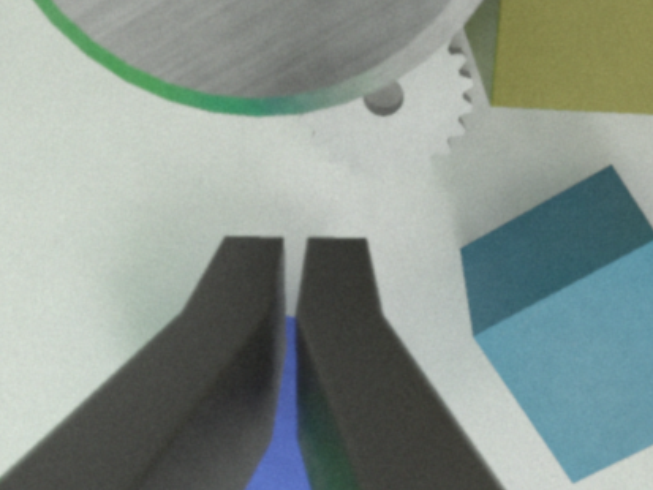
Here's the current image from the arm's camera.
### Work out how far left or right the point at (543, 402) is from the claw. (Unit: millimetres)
right by 51 millimetres

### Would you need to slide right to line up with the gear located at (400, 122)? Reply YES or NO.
YES

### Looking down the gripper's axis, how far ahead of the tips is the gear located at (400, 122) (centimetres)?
9.8 centimetres

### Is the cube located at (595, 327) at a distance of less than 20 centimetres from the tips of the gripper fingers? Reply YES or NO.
YES

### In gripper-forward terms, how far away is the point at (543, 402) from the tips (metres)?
0.059 metres

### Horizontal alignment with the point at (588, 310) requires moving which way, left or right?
right

